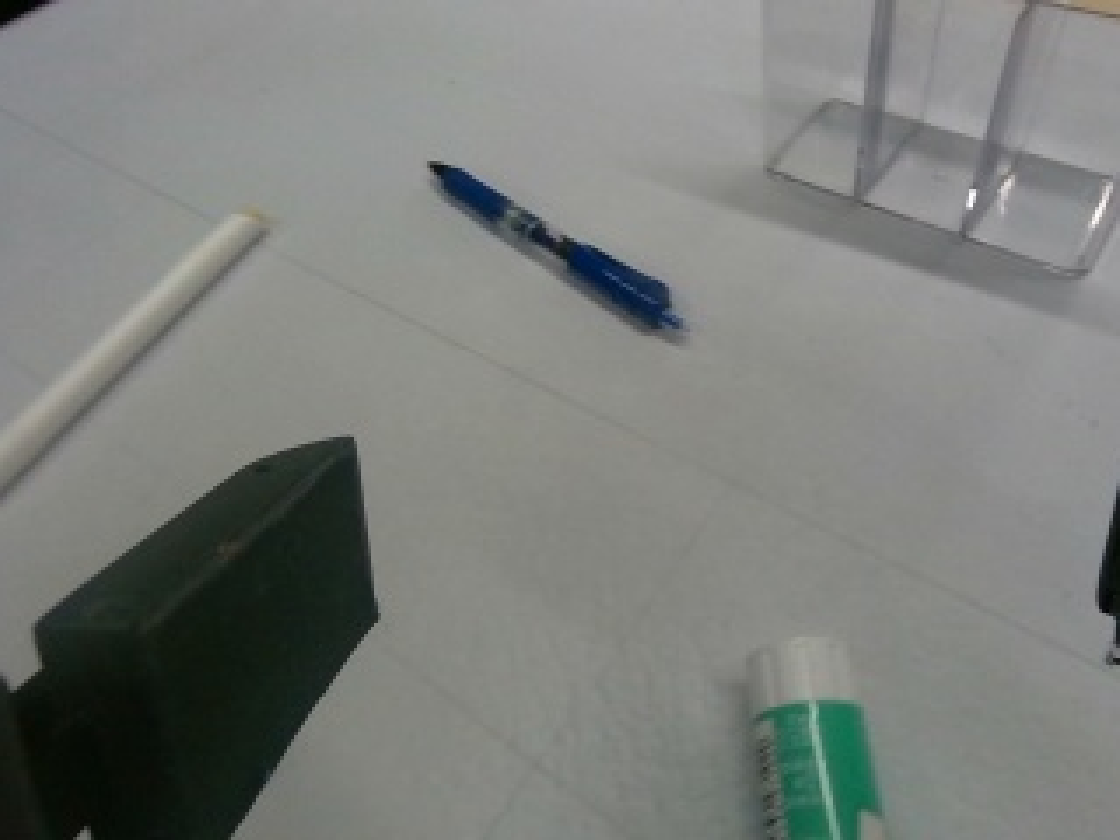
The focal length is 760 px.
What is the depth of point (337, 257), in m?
0.306
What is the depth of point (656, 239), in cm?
29.1
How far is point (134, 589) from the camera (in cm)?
6.0
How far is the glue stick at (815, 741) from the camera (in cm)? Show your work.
Physical size: about 2.3 cm
Edges: (758, 749), (865, 735)
Size in the image = sqrt((865 - 758)^2 + (749 - 735)^2) = 108 px
Depth = focal length * physical size / size in the image = 760 * 2.3 / 108 = 16.2 cm
